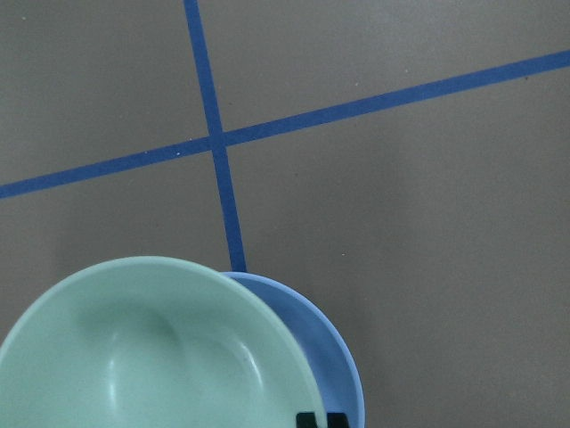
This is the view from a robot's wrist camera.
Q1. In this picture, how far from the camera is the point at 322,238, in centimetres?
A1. Looking through the camera, the point at 322,238 is about 26 centimetres away.

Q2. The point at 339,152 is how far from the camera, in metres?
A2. The point at 339,152 appears at a camera distance of 0.26 metres.

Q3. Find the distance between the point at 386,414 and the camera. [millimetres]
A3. From the lens, the point at 386,414 is about 249 millimetres away.

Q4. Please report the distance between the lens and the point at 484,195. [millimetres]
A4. Along the camera's viewing axis, the point at 484,195 is 248 millimetres out.

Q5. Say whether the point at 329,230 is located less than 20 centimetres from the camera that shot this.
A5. nope

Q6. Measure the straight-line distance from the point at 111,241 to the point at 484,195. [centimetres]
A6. A string stretched from the point at 111,241 to the point at 484,195 would measure 25 centimetres.

